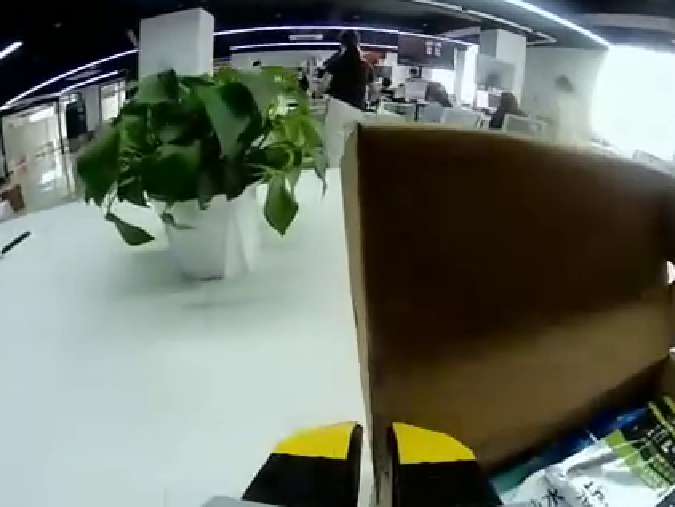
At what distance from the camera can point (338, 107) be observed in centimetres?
251.1

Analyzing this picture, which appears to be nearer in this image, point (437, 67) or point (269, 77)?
point (269, 77)

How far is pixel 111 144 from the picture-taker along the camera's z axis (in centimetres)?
28.3

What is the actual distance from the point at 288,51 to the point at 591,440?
678.1 cm

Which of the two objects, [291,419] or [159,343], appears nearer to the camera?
[291,419]

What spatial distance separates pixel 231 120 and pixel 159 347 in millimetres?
260

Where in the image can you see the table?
[90,379]

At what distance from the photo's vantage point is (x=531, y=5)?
9.776 ft

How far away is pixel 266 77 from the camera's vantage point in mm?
340

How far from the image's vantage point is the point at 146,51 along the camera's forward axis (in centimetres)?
395.9

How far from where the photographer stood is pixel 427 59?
9.040ft

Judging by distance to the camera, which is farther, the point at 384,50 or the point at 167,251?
the point at 384,50

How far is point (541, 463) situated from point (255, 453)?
22.2 centimetres

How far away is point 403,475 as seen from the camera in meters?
0.068

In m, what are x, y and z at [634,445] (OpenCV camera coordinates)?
(0.219, 0.145, 0.147)

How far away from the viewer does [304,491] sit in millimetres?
62

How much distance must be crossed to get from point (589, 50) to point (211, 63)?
6418mm

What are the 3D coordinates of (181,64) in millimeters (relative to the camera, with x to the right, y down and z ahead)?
(-2474, -2894, 4213)

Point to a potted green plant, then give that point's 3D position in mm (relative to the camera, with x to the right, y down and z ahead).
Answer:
[207,154], at (-143, -107, 337)

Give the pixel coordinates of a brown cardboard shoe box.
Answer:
[520, 275]
